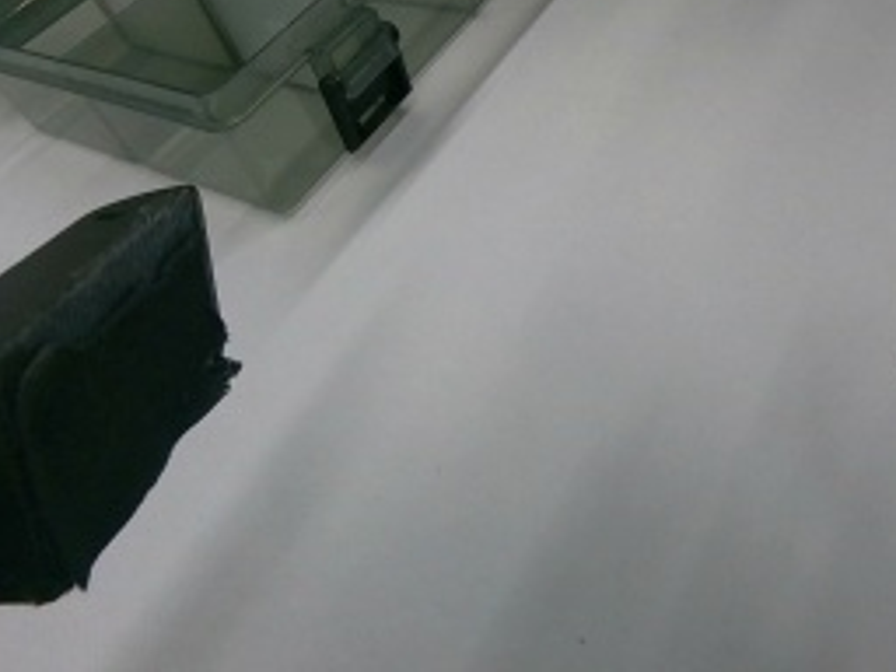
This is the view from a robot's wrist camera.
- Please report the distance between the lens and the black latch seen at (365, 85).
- 19.6 centimeters
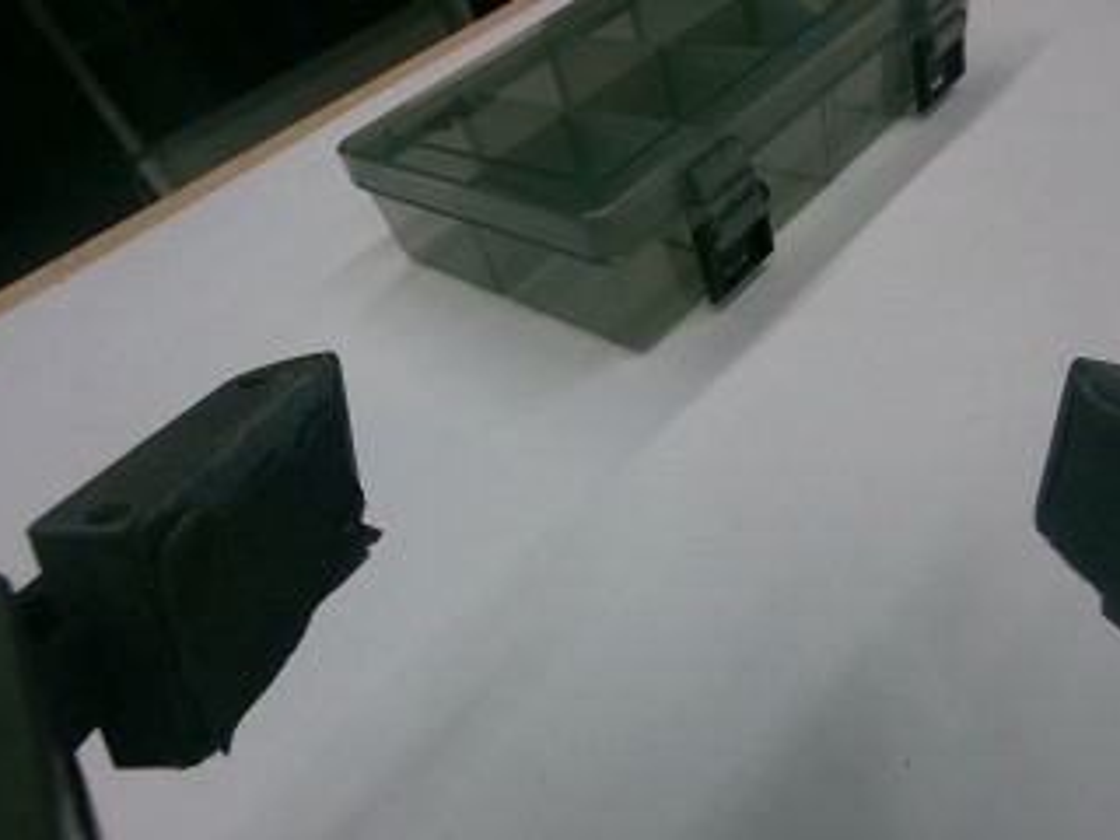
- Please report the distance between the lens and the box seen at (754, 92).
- 21.0 centimeters
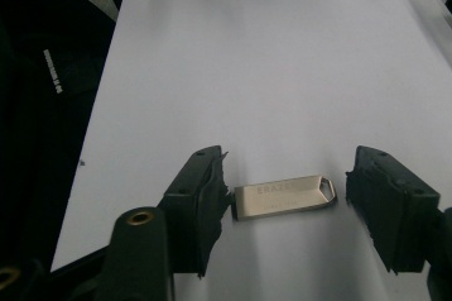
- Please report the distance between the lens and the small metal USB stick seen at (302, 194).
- 10.7 centimeters
